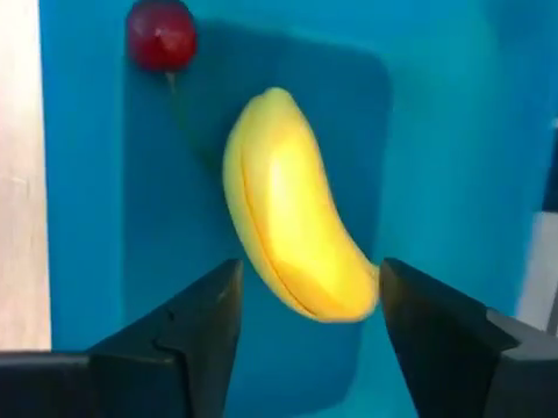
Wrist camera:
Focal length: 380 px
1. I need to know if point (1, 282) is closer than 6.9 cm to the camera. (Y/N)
N
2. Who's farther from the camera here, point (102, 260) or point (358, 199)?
Point (358, 199), I'd say.
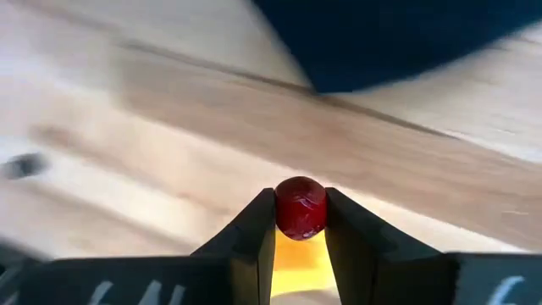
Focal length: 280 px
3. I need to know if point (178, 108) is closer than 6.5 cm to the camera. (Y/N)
N
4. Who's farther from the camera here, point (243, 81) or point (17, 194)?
Point (17, 194), I'd say.
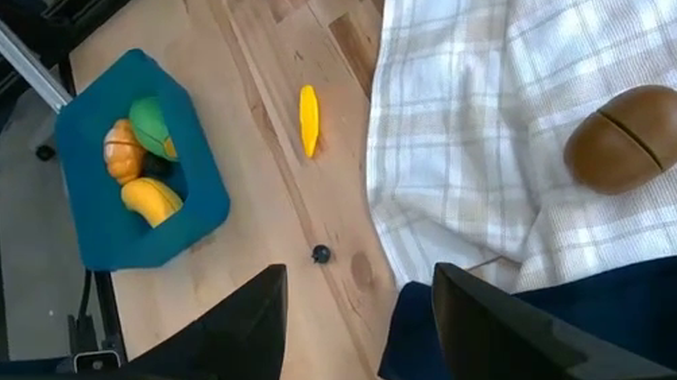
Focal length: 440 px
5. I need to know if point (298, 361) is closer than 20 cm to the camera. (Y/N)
N
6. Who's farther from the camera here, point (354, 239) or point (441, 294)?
Point (354, 239), I'd say.
